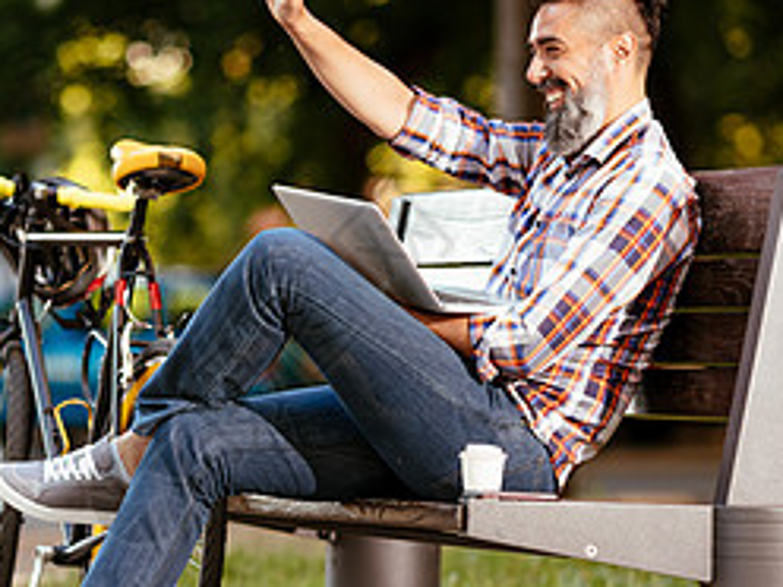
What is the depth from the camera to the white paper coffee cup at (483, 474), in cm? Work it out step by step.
Edge pixels: (483, 444), (483, 498)
Real size across the view: about 11.0 cm
Size in pixels = 498 - 444 = 54 px
Focal length: about 3750 px
Distance = focal length * real size / size in pixels = 3750 * 11.0 / 54 = 763.9 cm
